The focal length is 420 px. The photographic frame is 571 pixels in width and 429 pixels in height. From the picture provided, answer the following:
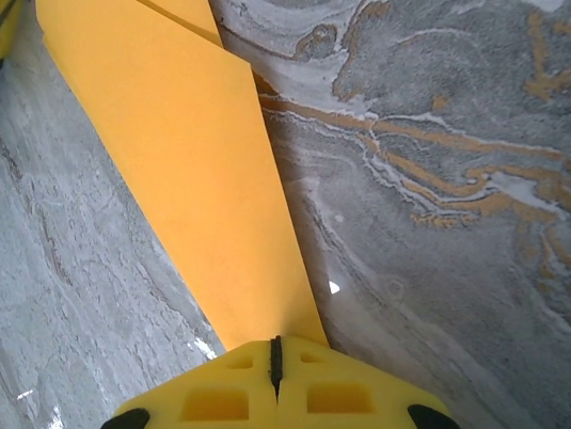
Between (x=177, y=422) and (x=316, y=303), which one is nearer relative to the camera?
(x=177, y=422)

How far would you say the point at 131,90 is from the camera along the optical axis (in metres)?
0.112

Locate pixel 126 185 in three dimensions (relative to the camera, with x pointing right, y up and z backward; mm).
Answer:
(-49, 9, -127)

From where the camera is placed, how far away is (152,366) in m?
0.130

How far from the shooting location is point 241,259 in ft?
0.320

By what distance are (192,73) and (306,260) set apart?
5.2cm

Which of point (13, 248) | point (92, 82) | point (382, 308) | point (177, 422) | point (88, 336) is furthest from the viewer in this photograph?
point (13, 248)

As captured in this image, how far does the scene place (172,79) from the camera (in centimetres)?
10.2

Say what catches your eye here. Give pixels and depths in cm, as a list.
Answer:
- paper (187, 160): 10.4 cm

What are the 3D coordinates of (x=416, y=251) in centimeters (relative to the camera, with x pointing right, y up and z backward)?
(2.4, -0.7, -7.6)

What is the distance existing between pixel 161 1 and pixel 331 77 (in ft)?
0.172

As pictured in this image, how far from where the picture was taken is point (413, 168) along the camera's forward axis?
2.93 inches

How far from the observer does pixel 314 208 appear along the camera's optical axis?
8.8cm

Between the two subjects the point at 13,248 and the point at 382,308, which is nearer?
the point at 382,308

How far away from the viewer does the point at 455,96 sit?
0.069 m

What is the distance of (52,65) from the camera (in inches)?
5.77

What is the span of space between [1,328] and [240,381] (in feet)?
0.638
